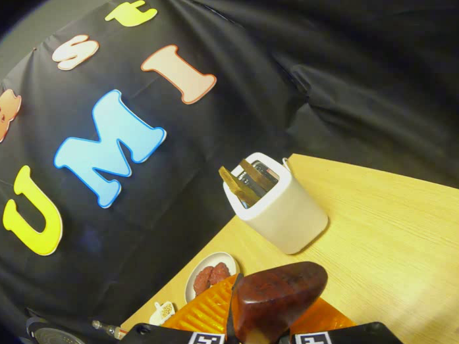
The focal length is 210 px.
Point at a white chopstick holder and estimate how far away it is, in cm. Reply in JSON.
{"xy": [282, 209], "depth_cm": 34.2}
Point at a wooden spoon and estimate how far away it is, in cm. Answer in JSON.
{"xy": [272, 302], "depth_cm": 6.3}
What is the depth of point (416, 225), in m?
0.26
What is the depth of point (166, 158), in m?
0.71
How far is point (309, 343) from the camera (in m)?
0.06
